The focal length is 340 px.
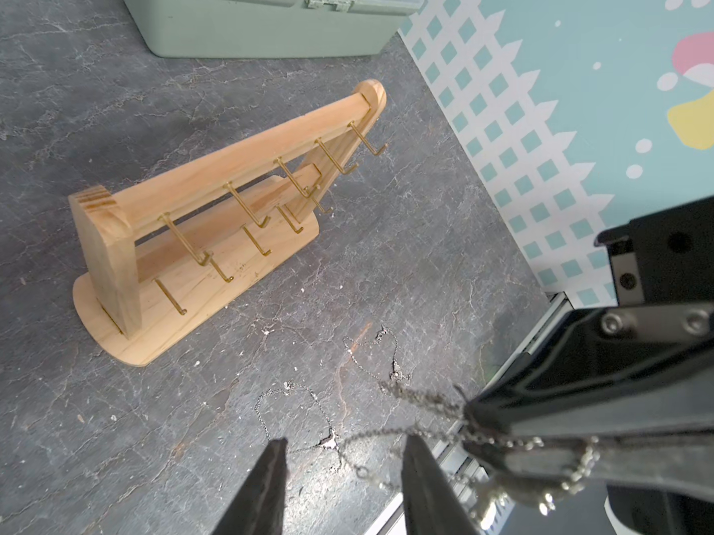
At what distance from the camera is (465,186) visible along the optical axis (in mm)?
644

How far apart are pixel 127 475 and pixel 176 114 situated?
1.114 ft

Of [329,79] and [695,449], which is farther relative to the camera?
[329,79]

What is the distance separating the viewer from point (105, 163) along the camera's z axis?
0.319 metres

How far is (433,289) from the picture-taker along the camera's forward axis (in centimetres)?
50.2

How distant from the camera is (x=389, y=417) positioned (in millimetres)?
389

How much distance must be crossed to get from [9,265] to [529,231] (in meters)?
0.779

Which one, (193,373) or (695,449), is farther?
(193,373)

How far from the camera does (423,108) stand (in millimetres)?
662

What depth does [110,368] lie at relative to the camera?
267 mm

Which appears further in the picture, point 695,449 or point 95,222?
point 95,222

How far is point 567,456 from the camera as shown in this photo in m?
0.072

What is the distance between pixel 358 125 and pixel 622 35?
0.521 metres

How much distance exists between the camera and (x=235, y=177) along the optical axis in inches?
7.59

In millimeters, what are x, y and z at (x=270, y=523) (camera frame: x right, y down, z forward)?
(-19, 53, 73)

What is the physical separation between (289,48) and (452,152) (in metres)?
0.346

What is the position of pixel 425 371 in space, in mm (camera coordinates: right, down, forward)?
(89, 127, 441)

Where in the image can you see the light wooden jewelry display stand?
(224, 224)

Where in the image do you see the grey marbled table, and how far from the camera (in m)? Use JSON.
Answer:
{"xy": [14, 345], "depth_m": 0.242}
